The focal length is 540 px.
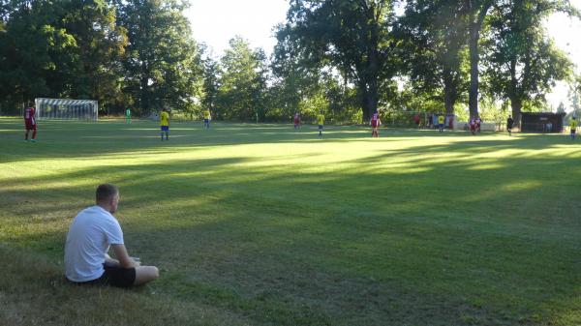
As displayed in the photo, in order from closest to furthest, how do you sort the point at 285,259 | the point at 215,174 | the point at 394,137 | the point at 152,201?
the point at 285,259 < the point at 152,201 < the point at 215,174 < the point at 394,137

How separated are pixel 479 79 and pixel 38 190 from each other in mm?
64189

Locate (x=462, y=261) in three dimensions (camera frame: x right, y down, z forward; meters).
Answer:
(2.17, 1.25, 6.80)

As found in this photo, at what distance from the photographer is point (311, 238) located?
7945 millimetres

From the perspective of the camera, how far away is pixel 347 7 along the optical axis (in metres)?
65.6

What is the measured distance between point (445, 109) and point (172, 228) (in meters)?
64.6

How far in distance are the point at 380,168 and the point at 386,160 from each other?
290 centimetres

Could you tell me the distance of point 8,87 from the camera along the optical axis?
69.6 m

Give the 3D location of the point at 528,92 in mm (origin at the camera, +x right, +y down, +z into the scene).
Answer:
(27716, -8241, 62906)

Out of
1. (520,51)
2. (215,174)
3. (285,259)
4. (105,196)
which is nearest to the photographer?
(105,196)

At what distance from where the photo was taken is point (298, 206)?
10289mm

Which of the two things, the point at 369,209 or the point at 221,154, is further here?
the point at 221,154

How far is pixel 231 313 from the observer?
512 centimetres

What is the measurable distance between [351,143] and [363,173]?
521 inches

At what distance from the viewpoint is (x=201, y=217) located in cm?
935

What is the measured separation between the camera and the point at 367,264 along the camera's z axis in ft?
21.8

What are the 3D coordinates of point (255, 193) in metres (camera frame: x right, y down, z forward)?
(-0.76, 0.67, 11.59)

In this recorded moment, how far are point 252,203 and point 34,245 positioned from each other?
13.9 feet

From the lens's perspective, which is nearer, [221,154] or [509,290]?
[509,290]

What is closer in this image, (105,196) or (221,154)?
(105,196)

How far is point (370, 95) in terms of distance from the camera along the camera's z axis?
68438 mm

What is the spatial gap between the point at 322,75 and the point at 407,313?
72.7m

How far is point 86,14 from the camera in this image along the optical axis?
7475 centimetres
